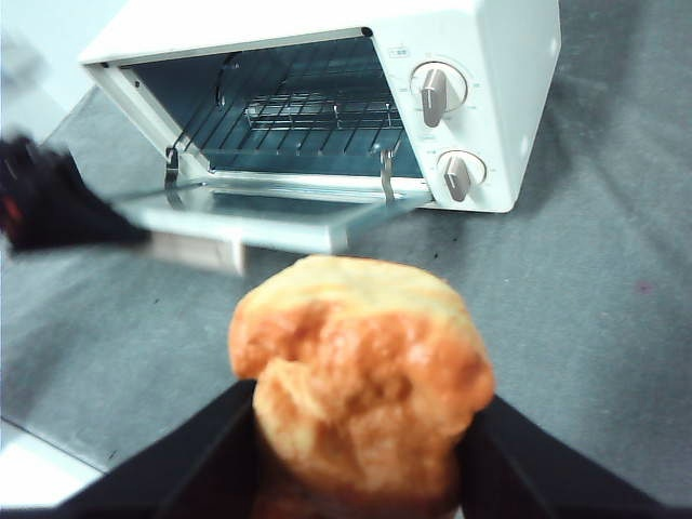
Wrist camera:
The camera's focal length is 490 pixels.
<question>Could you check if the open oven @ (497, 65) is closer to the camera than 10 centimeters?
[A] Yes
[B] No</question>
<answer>B</answer>
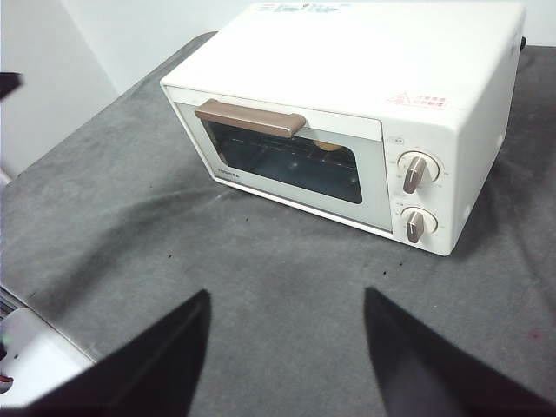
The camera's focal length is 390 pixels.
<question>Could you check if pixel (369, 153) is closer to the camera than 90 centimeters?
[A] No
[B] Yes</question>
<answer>B</answer>
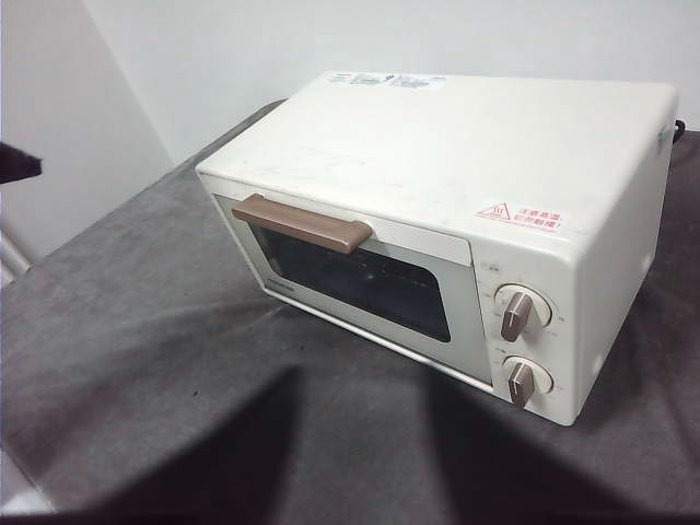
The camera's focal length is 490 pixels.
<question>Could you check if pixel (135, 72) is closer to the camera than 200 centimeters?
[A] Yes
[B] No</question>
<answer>A</answer>
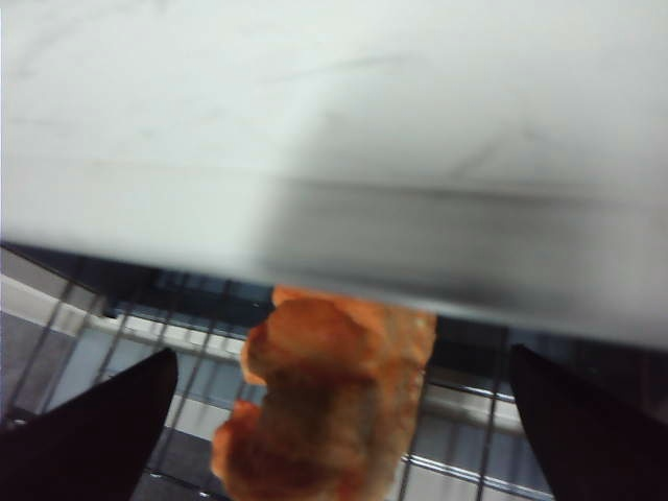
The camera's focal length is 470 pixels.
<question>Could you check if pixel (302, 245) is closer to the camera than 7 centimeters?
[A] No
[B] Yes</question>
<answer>B</answer>
